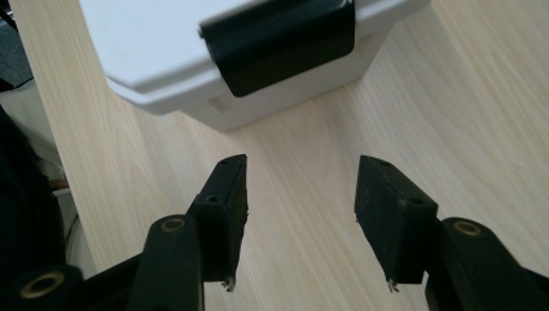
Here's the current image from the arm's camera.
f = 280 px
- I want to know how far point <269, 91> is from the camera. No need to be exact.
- Somewhere near 21 cm.
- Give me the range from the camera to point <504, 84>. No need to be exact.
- 25 cm or so.
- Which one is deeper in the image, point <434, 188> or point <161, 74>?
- Point <434, 188> sits farther back.
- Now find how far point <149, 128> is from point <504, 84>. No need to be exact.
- I get 33 cm.
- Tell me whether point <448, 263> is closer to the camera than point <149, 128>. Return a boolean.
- true
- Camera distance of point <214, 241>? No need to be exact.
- Approximately 7 cm.
